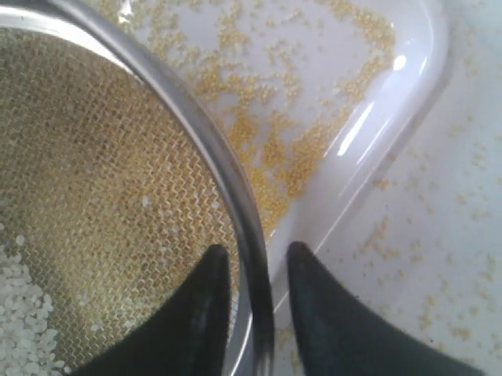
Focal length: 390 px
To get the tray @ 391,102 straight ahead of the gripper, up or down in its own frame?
up
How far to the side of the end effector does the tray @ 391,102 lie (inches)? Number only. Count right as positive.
1.9
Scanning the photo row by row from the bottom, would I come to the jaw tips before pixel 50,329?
no
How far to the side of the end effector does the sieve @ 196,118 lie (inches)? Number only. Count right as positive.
-0.8
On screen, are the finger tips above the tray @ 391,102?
no
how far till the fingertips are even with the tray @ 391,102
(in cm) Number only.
3.6
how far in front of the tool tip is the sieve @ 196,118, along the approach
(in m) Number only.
0.033
